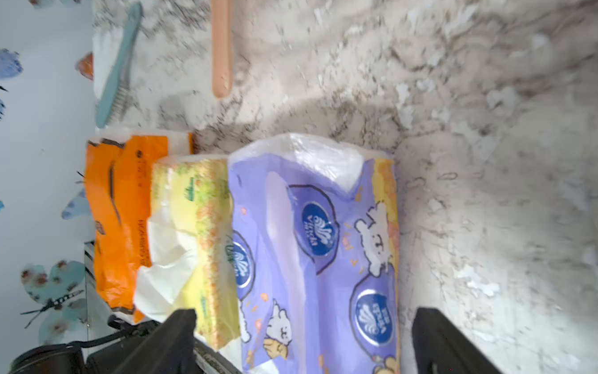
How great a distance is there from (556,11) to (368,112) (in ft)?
0.285

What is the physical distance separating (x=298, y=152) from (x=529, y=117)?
0.098 metres

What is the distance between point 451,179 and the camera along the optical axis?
14.5cm

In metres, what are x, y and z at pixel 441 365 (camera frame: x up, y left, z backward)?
(-0.044, -0.038, -0.084)

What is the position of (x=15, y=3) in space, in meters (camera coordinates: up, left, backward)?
(0.269, 0.447, -0.444)

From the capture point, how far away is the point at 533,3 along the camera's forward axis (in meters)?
0.117

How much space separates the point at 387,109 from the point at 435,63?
0.031 meters

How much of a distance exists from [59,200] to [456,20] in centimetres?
63.9

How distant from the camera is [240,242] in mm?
159

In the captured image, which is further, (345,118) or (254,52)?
(254,52)

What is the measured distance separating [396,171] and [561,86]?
7.5 centimetres

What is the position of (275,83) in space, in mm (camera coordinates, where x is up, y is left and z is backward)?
(71, 17, -214)

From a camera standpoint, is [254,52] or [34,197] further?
[34,197]

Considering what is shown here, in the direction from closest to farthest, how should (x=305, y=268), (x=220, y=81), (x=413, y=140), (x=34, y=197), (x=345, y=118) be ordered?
(x=305, y=268) < (x=413, y=140) < (x=345, y=118) < (x=220, y=81) < (x=34, y=197)

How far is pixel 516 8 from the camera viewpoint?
0.120 metres

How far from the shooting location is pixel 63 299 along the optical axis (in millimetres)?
552

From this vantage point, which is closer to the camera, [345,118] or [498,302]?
[498,302]

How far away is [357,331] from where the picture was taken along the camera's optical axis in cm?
13.2

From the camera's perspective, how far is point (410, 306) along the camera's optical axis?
0.166 m

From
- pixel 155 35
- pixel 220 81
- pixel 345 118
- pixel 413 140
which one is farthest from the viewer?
pixel 155 35

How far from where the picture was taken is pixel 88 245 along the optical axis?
564mm

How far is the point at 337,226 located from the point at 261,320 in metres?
0.059

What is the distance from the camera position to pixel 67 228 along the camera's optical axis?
542 millimetres
